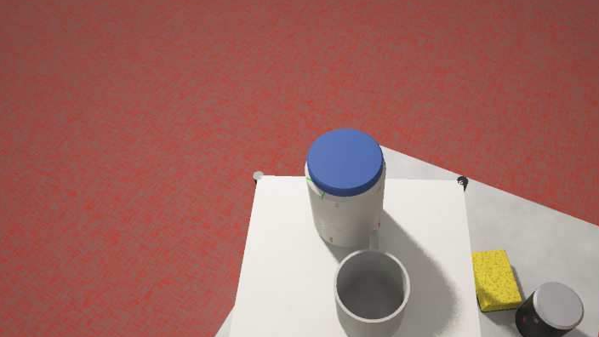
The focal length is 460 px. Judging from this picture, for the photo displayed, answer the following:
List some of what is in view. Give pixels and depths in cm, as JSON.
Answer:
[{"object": "mug", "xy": [371, 293], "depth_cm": 53.5}, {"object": "can", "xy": [549, 314], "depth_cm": 67.9}, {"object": "jar", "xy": [345, 186], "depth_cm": 46.6}, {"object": "sponge", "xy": [494, 282], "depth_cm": 78.5}]

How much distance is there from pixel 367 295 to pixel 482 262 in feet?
1.215

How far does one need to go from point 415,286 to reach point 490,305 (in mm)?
310

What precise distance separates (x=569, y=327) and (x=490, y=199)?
307 mm

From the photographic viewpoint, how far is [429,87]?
2.375 metres

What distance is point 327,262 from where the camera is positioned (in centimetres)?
56.7

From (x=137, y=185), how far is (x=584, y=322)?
1.925 m

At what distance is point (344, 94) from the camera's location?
2.410 metres

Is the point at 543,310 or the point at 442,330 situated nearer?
the point at 442,330

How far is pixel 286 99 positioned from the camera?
2428 millimetres

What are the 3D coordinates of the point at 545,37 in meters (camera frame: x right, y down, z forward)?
(1.382, -0.733, 2.493)

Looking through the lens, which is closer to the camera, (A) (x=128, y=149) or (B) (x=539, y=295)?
(B) (x=539, y=295)

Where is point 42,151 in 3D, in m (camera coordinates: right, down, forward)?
(-1.300, -0.089, 2.402)

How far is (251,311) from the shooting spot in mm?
544

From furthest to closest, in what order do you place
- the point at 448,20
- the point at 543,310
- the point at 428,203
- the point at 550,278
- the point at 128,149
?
the point at 448,20
the point at 128,149
the point at 550,278
the point at 543,310
the point at 428,203

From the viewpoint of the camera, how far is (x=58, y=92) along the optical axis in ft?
8.654

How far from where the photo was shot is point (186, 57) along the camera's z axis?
2697 mm

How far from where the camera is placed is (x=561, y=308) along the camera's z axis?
68.1 cm
